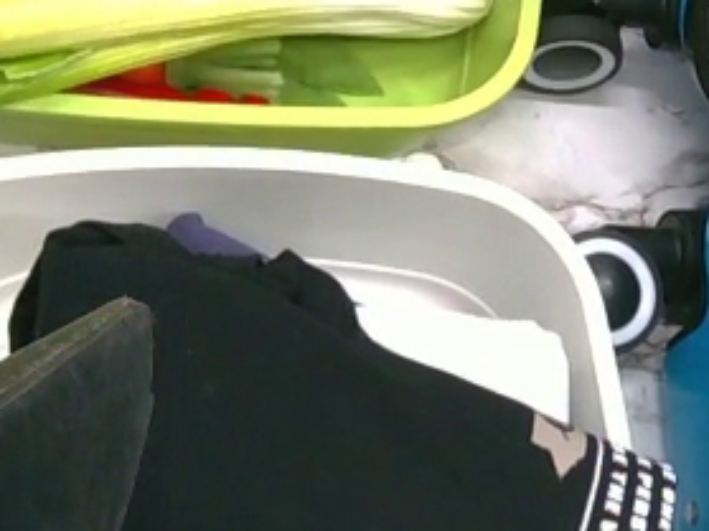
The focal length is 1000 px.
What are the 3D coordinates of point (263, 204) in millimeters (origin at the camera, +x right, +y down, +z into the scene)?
(-35, -24, 398)

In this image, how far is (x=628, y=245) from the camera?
413 mm

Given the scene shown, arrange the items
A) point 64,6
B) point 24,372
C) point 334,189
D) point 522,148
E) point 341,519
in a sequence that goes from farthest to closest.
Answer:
1. point 522,148
2. point 334,189
3. point 64,6
4. point 341,519
5. point 24,372

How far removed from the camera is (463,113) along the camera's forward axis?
1.303 ft

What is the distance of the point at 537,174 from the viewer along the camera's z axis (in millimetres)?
483

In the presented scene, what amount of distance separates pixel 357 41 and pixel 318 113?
0.358 feet

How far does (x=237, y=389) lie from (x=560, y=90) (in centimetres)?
27.8

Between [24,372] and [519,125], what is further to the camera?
[519,125]

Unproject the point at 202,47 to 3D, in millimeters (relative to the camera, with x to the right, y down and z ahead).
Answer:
(-59, -87, 399)

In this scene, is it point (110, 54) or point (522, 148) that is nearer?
point (110, 54)

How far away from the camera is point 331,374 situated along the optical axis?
0.283m

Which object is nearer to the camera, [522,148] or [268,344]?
[268,344]

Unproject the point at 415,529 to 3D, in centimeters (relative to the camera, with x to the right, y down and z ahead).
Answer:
(1.7, 7.3, 27.9)

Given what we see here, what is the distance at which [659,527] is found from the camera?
1.019 feet

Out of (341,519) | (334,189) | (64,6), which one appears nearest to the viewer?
(341,519)

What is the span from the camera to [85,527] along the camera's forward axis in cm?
13.1

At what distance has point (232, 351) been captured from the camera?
0.278 meters

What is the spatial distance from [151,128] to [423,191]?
0.106 m

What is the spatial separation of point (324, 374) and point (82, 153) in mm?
145

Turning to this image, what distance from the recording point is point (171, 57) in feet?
1.289

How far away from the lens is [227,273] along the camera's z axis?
0.948 feet

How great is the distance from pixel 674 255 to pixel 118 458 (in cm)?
33.4

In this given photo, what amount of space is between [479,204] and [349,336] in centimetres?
11.4
